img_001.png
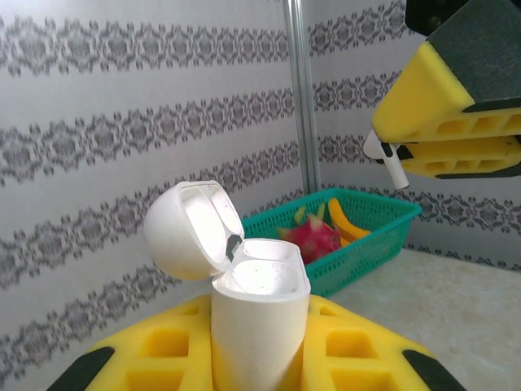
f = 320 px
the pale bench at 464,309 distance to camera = 50.1 cm.
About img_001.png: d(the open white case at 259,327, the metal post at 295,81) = 83.3 cm.
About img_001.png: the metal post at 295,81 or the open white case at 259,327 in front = The open white case.
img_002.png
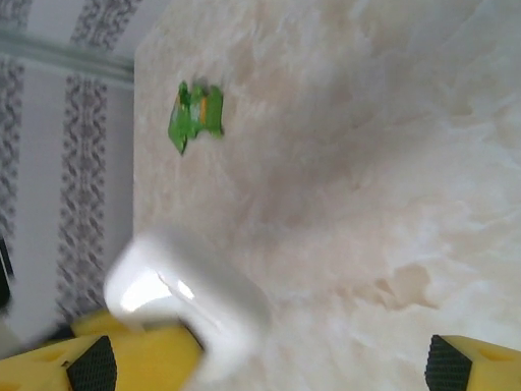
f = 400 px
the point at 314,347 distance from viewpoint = 30.2 cm.
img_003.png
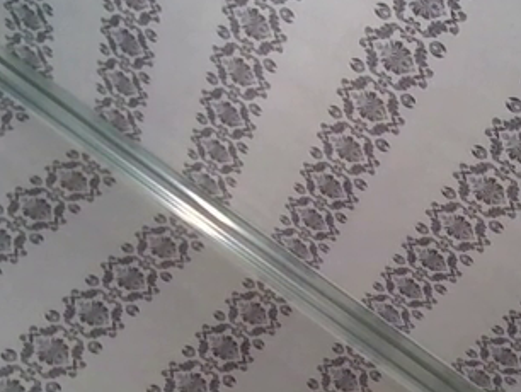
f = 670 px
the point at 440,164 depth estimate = 62.8 cm.
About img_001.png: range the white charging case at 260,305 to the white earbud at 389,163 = 11.7 cm.
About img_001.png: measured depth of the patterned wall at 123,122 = 52.6 cm.
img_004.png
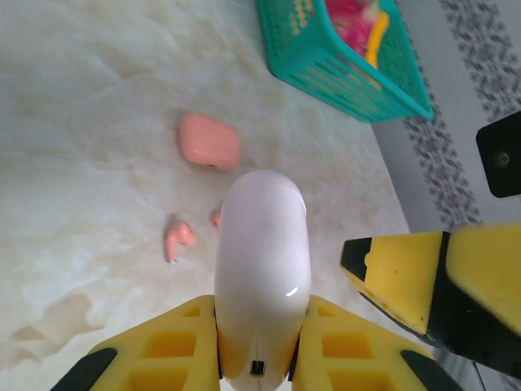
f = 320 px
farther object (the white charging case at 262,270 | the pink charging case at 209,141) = The pink charging case.
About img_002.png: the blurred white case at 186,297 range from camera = 13.3 cm.
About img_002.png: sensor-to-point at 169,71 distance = 58.8 cm.
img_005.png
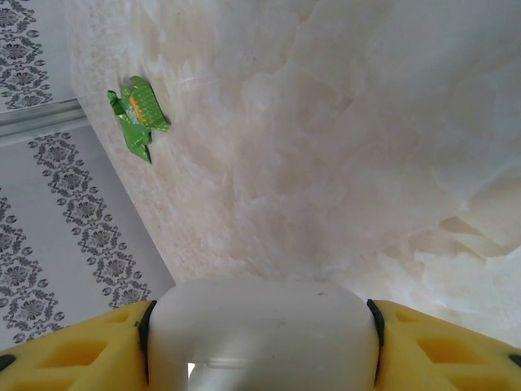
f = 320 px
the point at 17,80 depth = 49.8 cm.
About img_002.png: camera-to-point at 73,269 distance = 66.3 cm.
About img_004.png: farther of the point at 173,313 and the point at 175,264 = The point at 175,264.
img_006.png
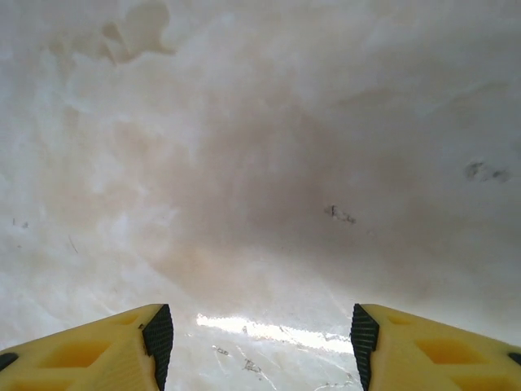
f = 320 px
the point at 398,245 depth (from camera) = 12.4 cm.
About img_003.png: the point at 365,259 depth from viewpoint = 76.5 cm.
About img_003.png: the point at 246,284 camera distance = 82.8 cm.
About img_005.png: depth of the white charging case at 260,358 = 6.9 cm.
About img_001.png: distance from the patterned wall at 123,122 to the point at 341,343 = 53.7 cm.
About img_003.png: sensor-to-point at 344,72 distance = 63.4 cm.
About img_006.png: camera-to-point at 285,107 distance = 13.4 cm.
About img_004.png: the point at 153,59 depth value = 28.4 cm.
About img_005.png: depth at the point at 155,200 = 44.5 cm.
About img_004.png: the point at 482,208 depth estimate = 59.6 cm.
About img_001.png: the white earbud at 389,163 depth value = 15.0 cm.
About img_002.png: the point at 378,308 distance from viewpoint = 25.7 cm.
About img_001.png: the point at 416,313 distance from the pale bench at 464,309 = 7.4 cm.
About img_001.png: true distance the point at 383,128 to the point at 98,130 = 47.3 cm.
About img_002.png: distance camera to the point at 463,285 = 21.3 cm.
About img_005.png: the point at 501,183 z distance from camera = 11.1 cm.
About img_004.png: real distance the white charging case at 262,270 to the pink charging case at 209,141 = 22.4 cm.
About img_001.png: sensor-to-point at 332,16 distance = 72.9 cm.
